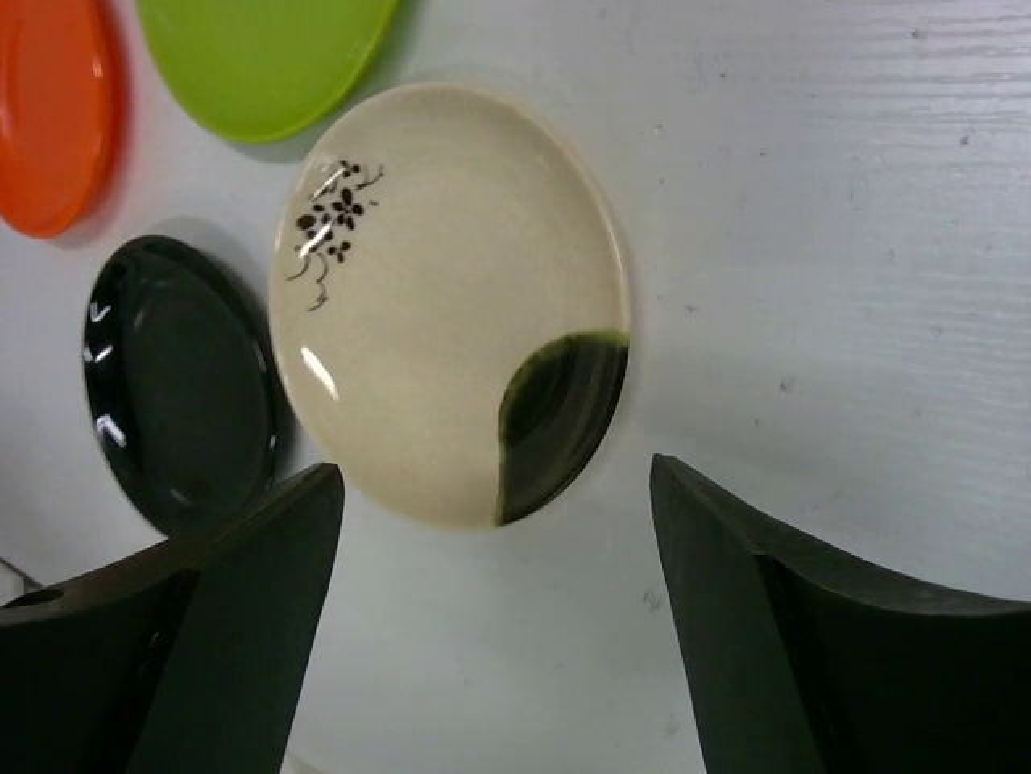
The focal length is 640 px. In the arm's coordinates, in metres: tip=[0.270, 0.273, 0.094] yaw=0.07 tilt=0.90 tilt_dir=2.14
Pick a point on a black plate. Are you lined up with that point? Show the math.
Black plate: pixel (181, 379)
Spot straight below the gripper: (597, 434)
Offset right in the picture: about -0.219 m
Offset up in the picture: about 0.008 m
Picture right, in the arm's axes = (cos(yaw), sin(yaw)) = (cos(0.07), sin(0.07)) = (0.998, 0.070)
Picture up, in the arm's axes = (-sin(yaw), cos(yaw)) = (-0.070, 0.998)
Move = offset right * picture right + offset up * picture up = -0.219 * (0.998, 0.070) + 0.008 * (-0.070, 0.998) = (-0.219, -0.007) m
New position = tip + move = (0.270, 0.273) + (-0.219, -0.007) = (0.051, 0.266) m
Distance to move = sqrt((-0.219)^2 + (-0.007)^2) = 0.219 m
Lined up (within 0.02 m)? 0.219 >= 0.02, so no
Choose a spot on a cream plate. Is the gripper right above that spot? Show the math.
Cream plate: pixel (448, 294)
Spot straight below the gripper: (597, 434)
Offset right in the picture: about -0.061 m
Offset up in the picture: about 0.044 m
Picture right, in the arm's axes = (cos(yaw), sin(yaw)) = (cos(0.07), sin(0.07)) = (0.998, 0.070)
Picture up, in the arm's axes = (-sin(yaw), cos(yaw)) = (-0.070, 0.998)
Move = offset right * picture right + offset up * picture up = -0.061 * (0.998, 0.070) + 0.044 * (-0.070, 0.998) = (-0.064, 0.040) m
New position = tip + move = (0.270, 0.273) + (-0.064, 0.040) = (0.206, 0.313) m
Distance to move = sqrt((-0.064)^2 + 0.040^2) = 0.075 m
Lined up (within 0.02 m)? 0.075 >= 0.02, so no
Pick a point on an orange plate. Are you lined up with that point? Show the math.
Orange plate: pixel (55, 47)
Spot straight below the gripper: (597, 434)
Offset right in the picture: about -0.292 m
Offset up in the picture: about 0.175 m
Picture right, in the arm's axes = (cos(yaw), sin(yaw)) = (cos(0.07), sin(0.07)) = (0.998, 0.070)
Picture up, in the arm's axes = (-sin(yaw), cos(yaw)) = (-0.070, 0.998)
Move = offset right * picture right + offset up * picture up = -0.292 * (0.998, 0.070) + 0.175 * (-0.070, 0.998) = (-0.304, 0.154) m
New position = tip + move = (0.270, 0.273) + (-0.304, 0.154) = (-0.034, 0.427) m
Distance to move = sqrt((-0.304)^2 + 0.154^2) = 0.341 m
Lined up (within 0.02 m)? 0.341 >= 0.02, so no
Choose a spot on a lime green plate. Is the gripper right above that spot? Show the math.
Lime green plate: pixel (255, 68)
Spot straight below the gripper: (597, 434)
Offset right in the picture: about -0.147 m
Offset up in the picture: about 0.137 m
Picture right, in the arm's axes = (cos(yaw), sin(yaw)) = (cos(0.07), sin(0.07)) = (0.998, 0.070)
Picture up, in the arm's axes = (-sin(yaw), cos(yaw)) = (-0.070, 0.998)
Move = offset right * picture right + offset up * picture up = -0.147 * (0.998, 0.070) + 0.137 * (-0.070, 0.998) = (-0.156, 0.126) m
New position = tip + move = (0.270, 0.273) + (-0.156, 0.126) = (0.114, 0.399) m
Distance to move = sqrt((-0.156)^2 + 0.126^2) = 0.201 m
Lined up (within 0.02 m)? 0.201 >= 0.02, so no
